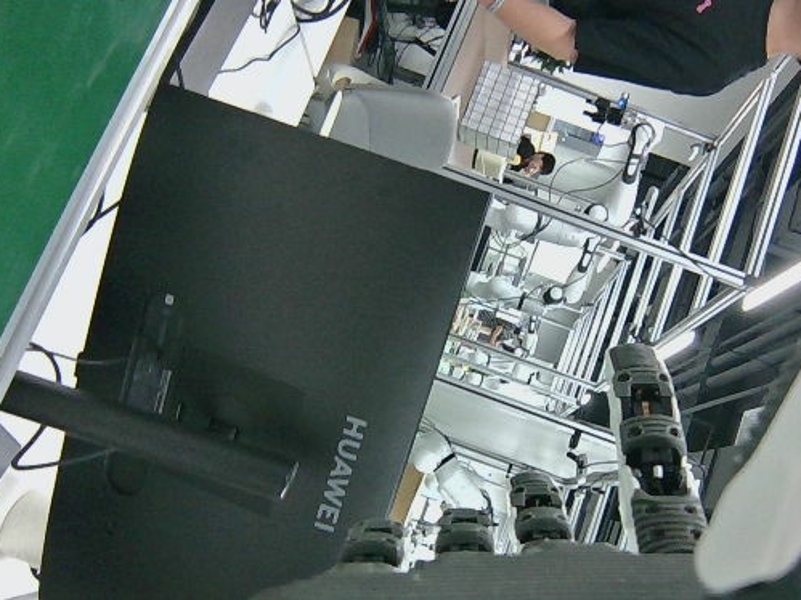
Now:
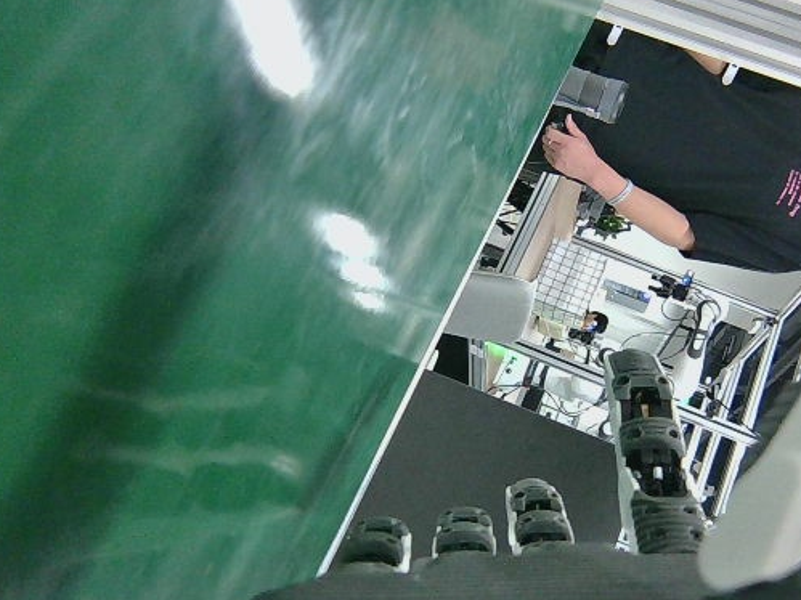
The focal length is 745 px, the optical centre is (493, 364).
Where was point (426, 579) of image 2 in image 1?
on the gripper
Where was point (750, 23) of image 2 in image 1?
out of view
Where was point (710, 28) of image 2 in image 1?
out of view
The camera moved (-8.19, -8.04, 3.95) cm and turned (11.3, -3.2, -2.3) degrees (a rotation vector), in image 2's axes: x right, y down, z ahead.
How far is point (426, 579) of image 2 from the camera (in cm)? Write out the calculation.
In image 1: it moves with the camera, so can't triangulate
Estimated depth ~ 11.0 cm
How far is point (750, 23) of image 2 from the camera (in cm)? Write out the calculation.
In image 1: out of view, so can't triangulate
Estimated depth ~ 63.9 cm
